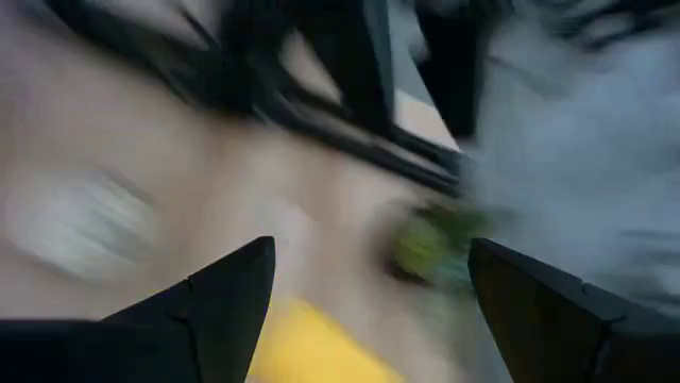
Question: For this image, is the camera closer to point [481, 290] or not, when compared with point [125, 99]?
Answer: yep

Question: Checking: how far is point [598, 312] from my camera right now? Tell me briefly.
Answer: 6.2 centimeters or so.

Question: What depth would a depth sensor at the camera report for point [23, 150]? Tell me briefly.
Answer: Close to 29.2 centimeters.

